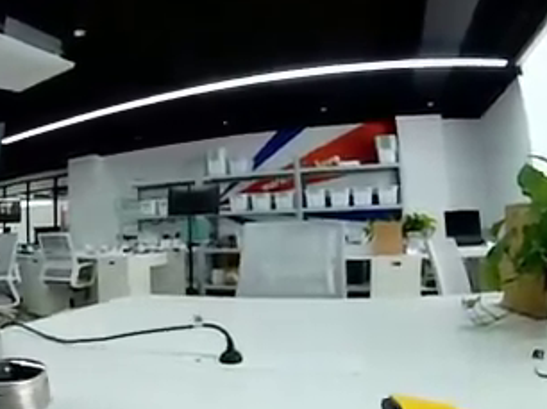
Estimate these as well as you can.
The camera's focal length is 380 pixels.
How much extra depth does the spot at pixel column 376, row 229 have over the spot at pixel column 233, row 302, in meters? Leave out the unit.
1.82
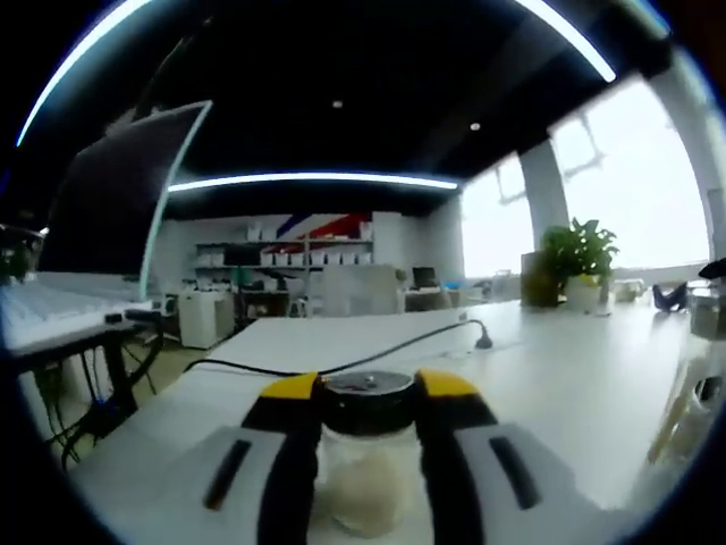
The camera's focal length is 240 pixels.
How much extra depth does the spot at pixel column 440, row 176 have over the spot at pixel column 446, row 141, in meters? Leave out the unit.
1.08
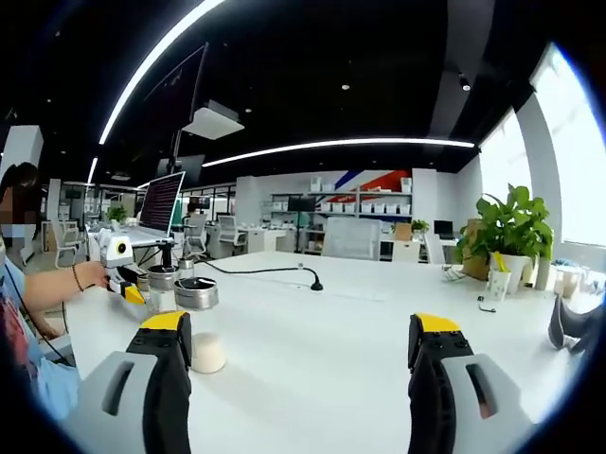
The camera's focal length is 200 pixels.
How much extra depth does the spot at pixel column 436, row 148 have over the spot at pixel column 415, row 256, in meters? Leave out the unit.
1.13
